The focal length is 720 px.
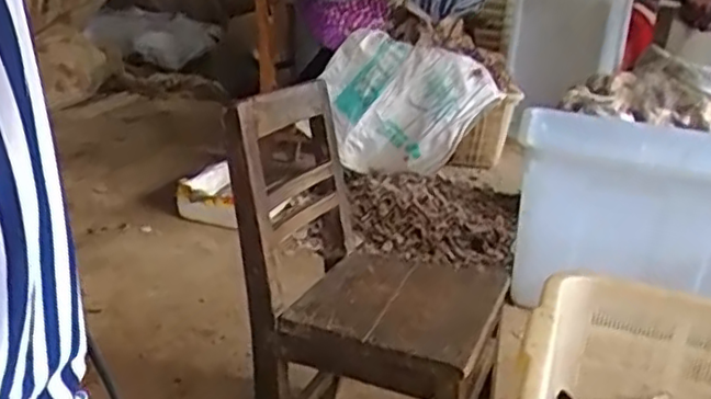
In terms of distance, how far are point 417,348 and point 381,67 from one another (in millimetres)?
1224

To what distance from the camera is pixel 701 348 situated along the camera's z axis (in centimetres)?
104.8

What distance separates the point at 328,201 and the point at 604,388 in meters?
0.47

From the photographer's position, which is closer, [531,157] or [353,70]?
[531,157]

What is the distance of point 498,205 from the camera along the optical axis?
1.90 m

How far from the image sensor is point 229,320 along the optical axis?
53.26 inches

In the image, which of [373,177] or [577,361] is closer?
[577,361]

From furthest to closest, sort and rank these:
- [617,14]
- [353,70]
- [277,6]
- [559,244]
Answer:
1. [617,14]
2. [277,6]
3. [353,70]
4. [559,244]

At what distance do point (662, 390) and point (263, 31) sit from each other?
55.58 inches

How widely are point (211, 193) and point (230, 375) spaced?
25.82 inches

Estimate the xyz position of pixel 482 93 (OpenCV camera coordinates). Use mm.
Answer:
(340, -284, 1938)

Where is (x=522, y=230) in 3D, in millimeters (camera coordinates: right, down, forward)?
(329, 62, 1422)

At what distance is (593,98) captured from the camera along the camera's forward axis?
178.7 centimetres

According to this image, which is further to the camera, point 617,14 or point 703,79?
point 617,14

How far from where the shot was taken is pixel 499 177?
7.698ft

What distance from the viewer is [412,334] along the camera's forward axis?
858mm

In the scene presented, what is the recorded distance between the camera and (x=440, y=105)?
192.5 centimetres

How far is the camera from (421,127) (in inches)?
77.58

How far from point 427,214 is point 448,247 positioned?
3.65 inches

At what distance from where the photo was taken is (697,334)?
1.04 meters

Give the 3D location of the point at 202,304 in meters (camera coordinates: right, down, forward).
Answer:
(-0.303, 0.208, 1.432)

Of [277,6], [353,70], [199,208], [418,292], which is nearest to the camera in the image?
[418,292]

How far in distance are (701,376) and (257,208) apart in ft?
2.32
